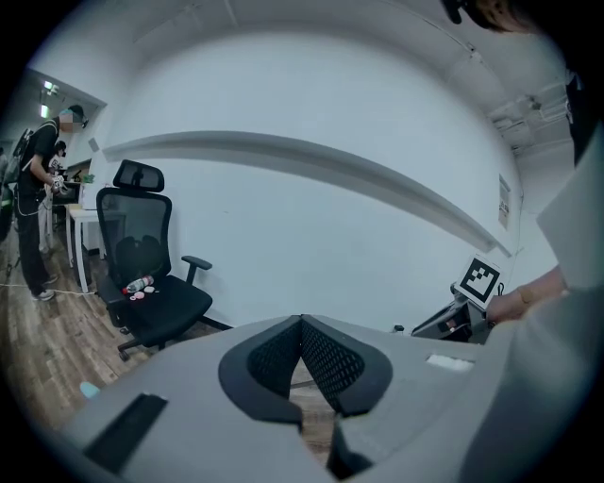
point (305, 191) depth value:
35 inches.
point (300, 301) z-depth:
39 inches.
point (293, 211) distance from point (353, 308):
33 inches.
straight-line distance point (216, 261) to point (300, 301):
27 inches.
point (353, 308) z-depth:
39 inches.
d(point (229, 169), point (305, 191)):
22 inches.
